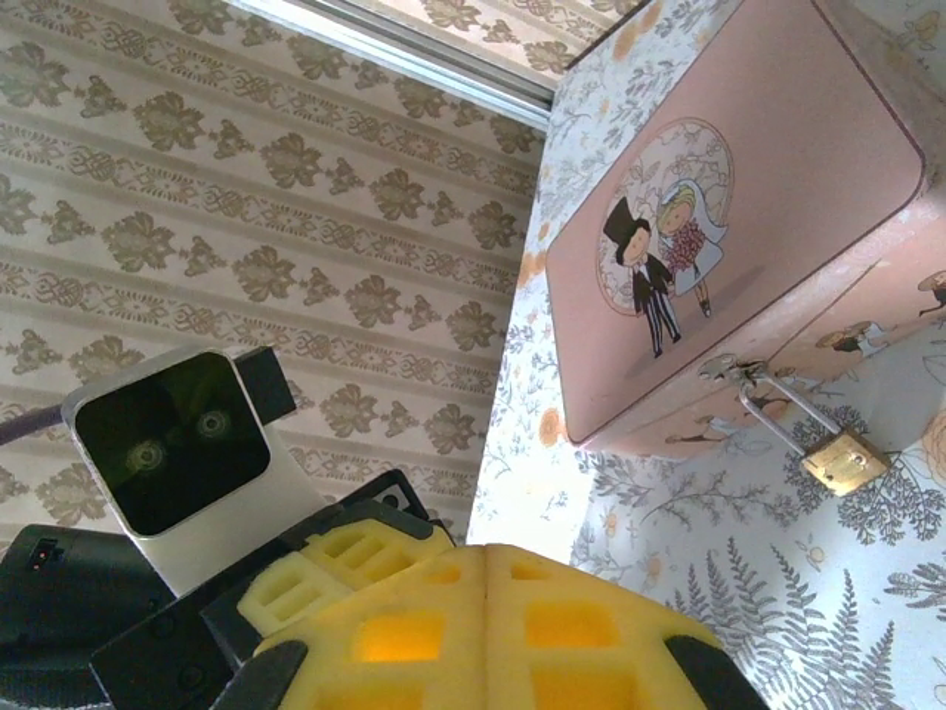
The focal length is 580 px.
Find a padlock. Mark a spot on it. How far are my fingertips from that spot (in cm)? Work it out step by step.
Where the fingertips would meet: pixel (484, 574), depth ~ 9.3 cm
Padlock: pixel (846, 462), depth ~ 27.4 cm
Forward = object depth - fingertip depth = 27.4 - 9.3 = 18.1 cm
Right of the fingertips ~ 17.6 cm
Down from the fingertips ~ 1.6 cm
Straight-line distance = sqrt(forward**2 + right**2 + down**2) = sqrt(18.1**2 + 17.6**2 + 1.6**2) = 25.3 cm
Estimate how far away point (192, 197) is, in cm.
65.6
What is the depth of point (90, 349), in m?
0.620
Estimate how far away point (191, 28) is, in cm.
65.3
